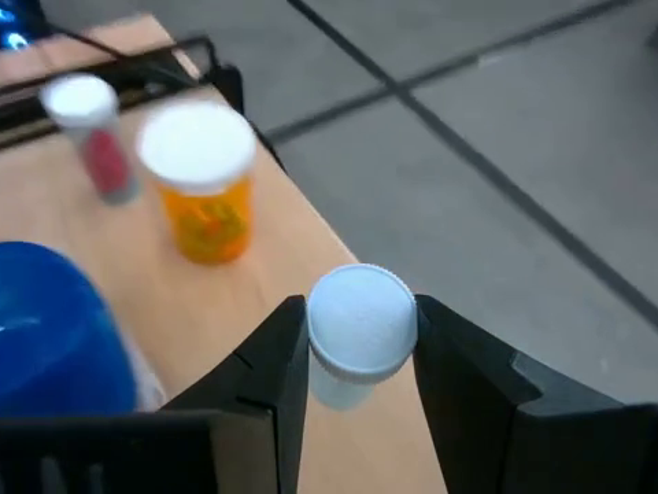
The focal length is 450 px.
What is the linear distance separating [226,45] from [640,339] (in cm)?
191.5

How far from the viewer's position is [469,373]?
7.4 centimetres

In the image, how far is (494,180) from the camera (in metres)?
1.642

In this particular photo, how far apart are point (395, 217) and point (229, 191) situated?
1347mm

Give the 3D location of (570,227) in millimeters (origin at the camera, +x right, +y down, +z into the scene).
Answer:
(840, -69, 1547)

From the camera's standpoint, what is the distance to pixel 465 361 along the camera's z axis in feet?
0.245

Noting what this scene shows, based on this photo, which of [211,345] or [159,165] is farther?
[211,345]

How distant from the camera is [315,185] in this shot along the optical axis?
1.543 m

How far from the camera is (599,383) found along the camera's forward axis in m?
1.224

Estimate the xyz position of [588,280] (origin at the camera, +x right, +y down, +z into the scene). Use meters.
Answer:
(0.829, 0.107, 1.421)

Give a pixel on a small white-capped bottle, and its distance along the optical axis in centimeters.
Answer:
(359, 327), 10.0 centimeters

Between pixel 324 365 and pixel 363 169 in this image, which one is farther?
pixel 363 169

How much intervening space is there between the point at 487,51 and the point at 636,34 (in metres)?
0.909

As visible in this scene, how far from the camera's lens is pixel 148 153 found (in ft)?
0.560

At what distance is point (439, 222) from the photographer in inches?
59.06

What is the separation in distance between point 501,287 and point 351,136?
77.5 cm

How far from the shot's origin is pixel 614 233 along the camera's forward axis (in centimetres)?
154.6

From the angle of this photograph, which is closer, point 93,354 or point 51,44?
point 93,354
